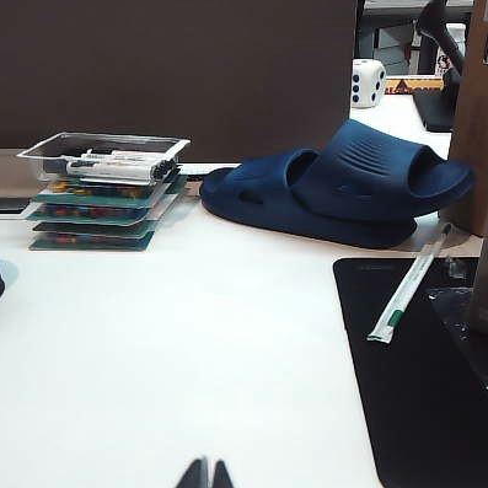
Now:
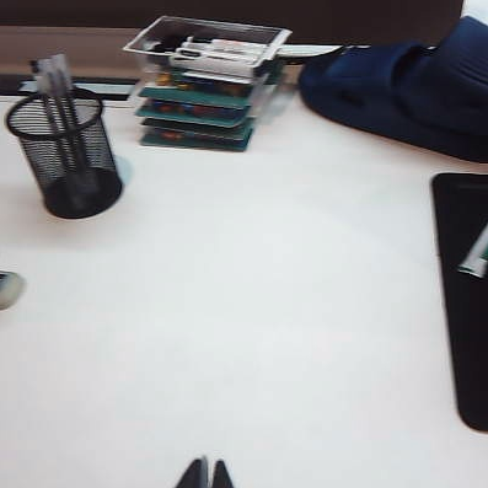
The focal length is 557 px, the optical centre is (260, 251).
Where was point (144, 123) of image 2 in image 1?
[36, 228]
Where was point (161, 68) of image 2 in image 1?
[58, 176]
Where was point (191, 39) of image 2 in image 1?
[90, 151]
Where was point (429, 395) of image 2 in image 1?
[347, 465]
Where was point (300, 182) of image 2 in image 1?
[201, 273]
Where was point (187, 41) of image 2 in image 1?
[86, 153]
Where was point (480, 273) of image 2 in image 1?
[387, 339]
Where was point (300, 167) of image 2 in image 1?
[201, 261]
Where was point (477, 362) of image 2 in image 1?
[395, 425]
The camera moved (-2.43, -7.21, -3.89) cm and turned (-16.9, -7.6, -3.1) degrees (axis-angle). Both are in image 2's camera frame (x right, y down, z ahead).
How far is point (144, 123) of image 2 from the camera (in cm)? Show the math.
Same point in image 1: (36, 228)
Lens distortion: small
Without the rotation = (36, 228) rotated by (16.9, 7.6, 3.1) degrees = (114, 50)
Parallax in y = 50 - 123 = -73 px
Pixels from centre = 50 - 251 = -201 px
Depth = (focal length × move down - pixels from centre × move ahead) / parallax = (557 × (-7.21) - (-201) × (-3.89)) / (-73) = (-4015.97 - 781.89) / (-73) = -4797.86 / (-73) = 65.7 cm
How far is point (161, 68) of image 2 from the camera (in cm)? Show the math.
Same point in image 1: (58, 176)
Lens distortion: small
Without the rotation = (58, 176) rotated by (16.9, 7.6, 3.1) degrees = (134, -7)
Parallax in y = -7 - 68 = -75 px
Pixels from centre = -7 - 251 = -258 px
Depth = (focal length × move down - pixels from centre × move ahead) / parallax = (557 × (-7.21) - (-258) × (-3.89)) / (-75) = (-4015.97 - 1003.62) / (-75) = -5019.59 / (-75) = 66.9 cm
